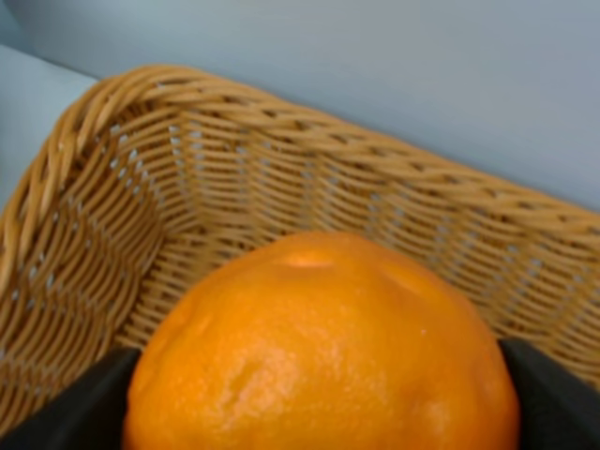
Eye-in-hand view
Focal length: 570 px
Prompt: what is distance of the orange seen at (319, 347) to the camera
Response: 9.0 cm

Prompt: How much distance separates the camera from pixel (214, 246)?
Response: 29.0 cm

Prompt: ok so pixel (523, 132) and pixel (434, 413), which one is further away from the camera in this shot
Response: pixel (523, 132)

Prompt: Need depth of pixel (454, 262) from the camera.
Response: 26.7 cm

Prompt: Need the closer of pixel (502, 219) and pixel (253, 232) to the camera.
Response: pixel (502, 219)

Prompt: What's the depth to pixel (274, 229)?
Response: 28.2 cm

